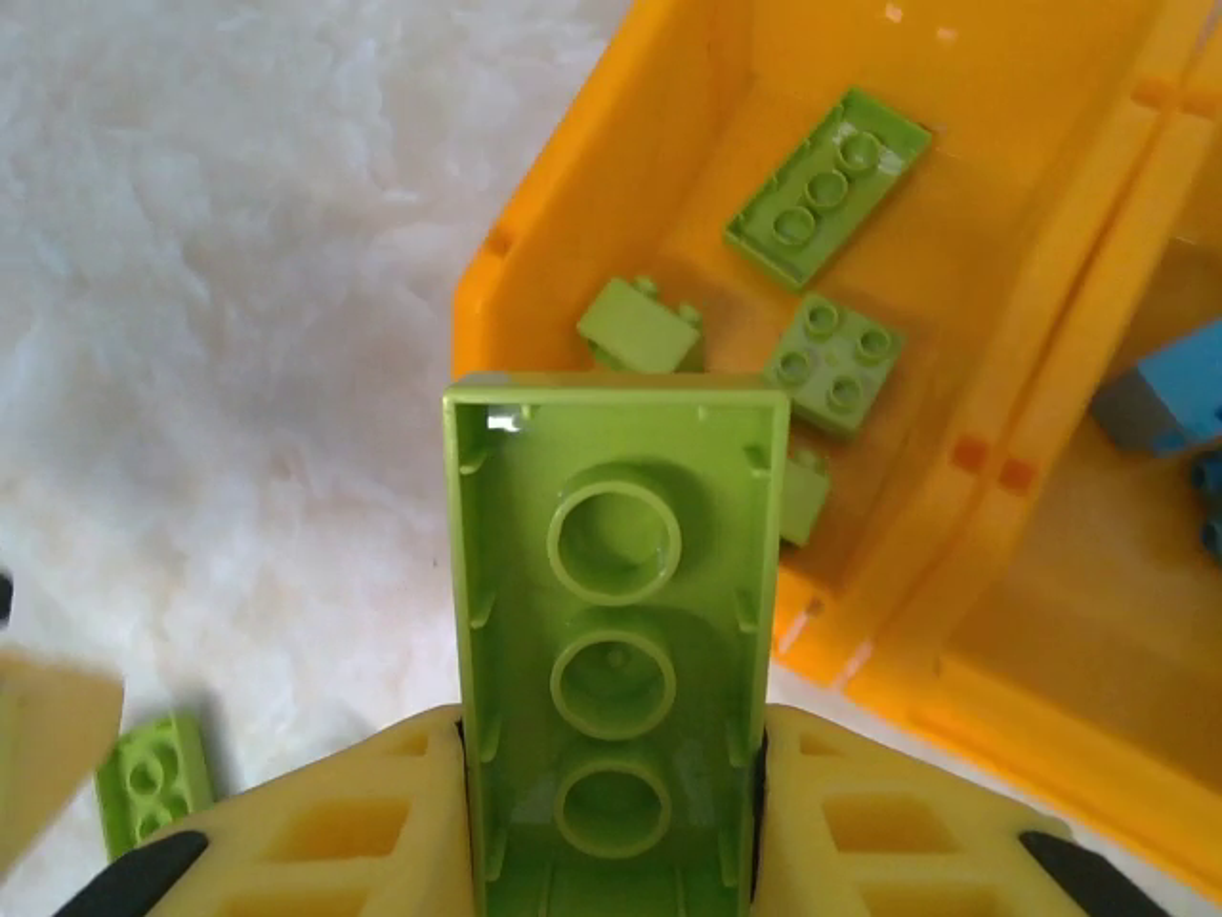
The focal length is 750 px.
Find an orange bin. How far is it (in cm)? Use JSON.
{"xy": [1051, 100], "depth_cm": 20.8}
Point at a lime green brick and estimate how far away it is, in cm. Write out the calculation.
Location: (846, 167)
Edge pixels: (758, 264), (896, 113)
Span in the image = sqrt((896 - 758)^2 + (264 - 113)^2) = 205 px
Physical span: about 6.6 cm
Depth = focal length * physical span / span in the image = 750 * 6.6 / 205 = 24.1 cm
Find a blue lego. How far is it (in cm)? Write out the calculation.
Location: (1159, 409)
Edge pixels: (1150, 355), (1198, 444)
Span in the image = sqrt((1198 - 1150)^2 + (444 - 355)^2) = 101 px
Physical span: about 2.5 cm
Depth = focal length * physical span / span in the image = 750 * 2.5 / 101 = 18.6 cm
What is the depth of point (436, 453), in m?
0.253
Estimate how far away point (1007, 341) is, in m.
0.152
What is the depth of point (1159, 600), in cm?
20.5
